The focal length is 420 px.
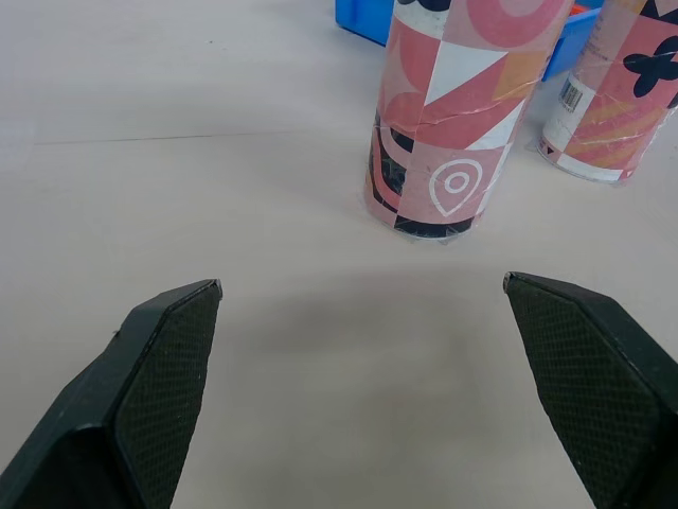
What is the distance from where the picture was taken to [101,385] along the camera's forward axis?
0.199 ft

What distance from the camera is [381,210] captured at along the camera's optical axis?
0.20 m

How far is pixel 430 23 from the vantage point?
141mm

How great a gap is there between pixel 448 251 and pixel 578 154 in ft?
0.46

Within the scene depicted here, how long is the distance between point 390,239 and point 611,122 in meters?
0.16

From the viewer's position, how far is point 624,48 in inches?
8.81

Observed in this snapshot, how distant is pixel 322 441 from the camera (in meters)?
0.11

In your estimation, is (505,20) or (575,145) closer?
(505,20)

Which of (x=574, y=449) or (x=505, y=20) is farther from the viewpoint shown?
(x=505, y=20)

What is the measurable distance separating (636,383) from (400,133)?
132 mm

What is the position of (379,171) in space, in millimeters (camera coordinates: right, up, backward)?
(17, 38, -192)

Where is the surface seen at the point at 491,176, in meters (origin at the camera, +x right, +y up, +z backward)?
(0.064, 0.034, -0.181)

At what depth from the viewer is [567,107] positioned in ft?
0.85

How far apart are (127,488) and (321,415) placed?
0.07m

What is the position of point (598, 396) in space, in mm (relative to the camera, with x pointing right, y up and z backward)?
(42, -23, -68)

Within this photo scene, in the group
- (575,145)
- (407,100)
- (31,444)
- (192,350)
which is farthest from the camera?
(575,145)

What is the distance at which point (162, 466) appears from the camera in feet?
0.22

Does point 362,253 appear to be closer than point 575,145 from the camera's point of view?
Yes

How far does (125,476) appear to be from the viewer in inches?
2.31

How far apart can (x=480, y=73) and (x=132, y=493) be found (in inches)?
6.06

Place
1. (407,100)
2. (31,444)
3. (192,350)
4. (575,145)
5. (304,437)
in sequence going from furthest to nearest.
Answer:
1. (575,145)
2. (407,100)
3. (304,437)
4. (192,350)
5. (31,444)

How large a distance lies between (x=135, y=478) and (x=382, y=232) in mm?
151

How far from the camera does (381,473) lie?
0.11m
